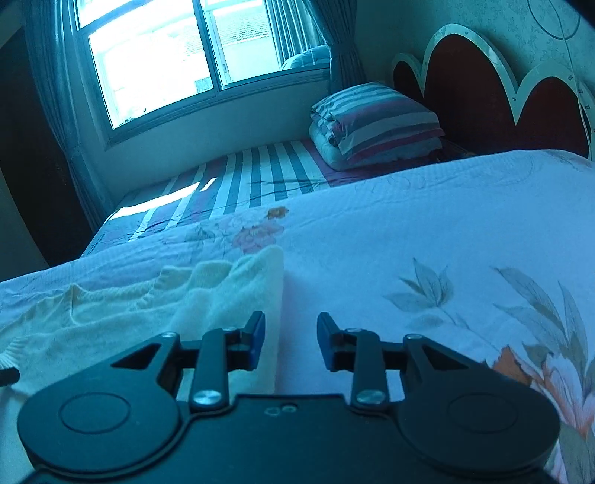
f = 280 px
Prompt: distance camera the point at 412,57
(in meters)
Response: Its depth is about 1.193 meters.

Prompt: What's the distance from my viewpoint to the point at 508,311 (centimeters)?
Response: Close to 16.1 centimeters.

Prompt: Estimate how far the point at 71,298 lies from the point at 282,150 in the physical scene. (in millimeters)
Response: It's about 1475 millimeters.

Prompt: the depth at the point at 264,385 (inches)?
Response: 6.3 inches.

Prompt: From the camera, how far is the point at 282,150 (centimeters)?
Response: The camera is 157.0 centimeters from the point at 282,150.

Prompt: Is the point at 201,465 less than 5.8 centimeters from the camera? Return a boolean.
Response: True

